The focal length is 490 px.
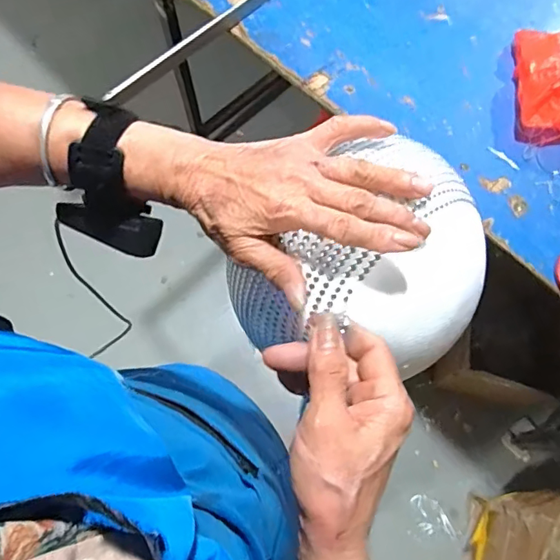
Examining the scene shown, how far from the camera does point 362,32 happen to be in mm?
772

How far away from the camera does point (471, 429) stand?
1.247 m

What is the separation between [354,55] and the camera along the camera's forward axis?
2.475 ft

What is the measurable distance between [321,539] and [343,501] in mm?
25

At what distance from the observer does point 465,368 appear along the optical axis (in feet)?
3.542

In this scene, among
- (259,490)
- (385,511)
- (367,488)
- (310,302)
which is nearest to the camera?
(367,488)

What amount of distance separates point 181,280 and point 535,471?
1.067m

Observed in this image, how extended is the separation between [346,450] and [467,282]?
5.77 inches

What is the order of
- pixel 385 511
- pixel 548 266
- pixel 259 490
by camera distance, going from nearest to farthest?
pixel 259 490 < pixel 548 266 < pixel 385 511

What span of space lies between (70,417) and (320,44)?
27.43 inches

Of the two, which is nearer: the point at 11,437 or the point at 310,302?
the point at 11,437

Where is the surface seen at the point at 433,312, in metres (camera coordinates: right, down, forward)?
(0.098, 0.021, 0.308)

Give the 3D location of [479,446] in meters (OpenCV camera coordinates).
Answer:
(0.517, 0.432, 1.244)

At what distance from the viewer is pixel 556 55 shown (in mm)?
696

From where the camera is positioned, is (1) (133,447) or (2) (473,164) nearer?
(1) (133,447)

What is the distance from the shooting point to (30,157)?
313 millimetres

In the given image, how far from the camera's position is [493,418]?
48.14 inches

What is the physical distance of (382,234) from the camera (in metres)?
0.267

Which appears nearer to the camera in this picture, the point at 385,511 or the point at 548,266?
the point at 548,266

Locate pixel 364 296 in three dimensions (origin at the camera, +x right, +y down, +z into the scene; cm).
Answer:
(5.1, 1.0, 29.6)

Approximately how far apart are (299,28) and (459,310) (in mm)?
622

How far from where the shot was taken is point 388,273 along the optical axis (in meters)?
0.294

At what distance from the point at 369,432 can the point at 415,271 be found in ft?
0.345
